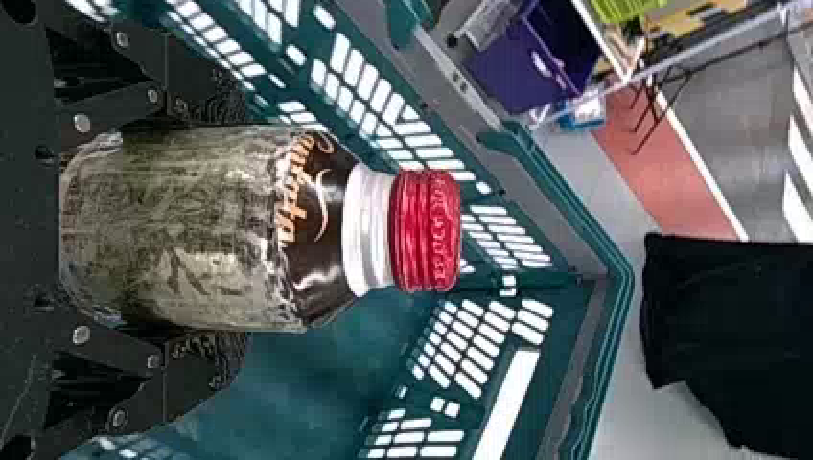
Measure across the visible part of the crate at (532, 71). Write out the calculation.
Actual size ≈ 35.6 cm
Edges: (508, 27), (578, 95)
Size in the image = √((578 − 508)² + (95 − 27)²) = 98 px
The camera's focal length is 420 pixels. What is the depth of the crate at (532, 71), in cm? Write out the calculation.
Distance = focal length × actual size ÷ size in the image = 420 × 35.6 ÷ 98 = 152.6 cm
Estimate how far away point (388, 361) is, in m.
0.481
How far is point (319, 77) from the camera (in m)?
0.320
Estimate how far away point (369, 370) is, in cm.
46.7
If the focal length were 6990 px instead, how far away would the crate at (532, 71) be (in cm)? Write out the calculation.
Distance = focal length × actual size ÷ size in the image = 6990 × 35.6 ÷ 98 = 2539.2 cm
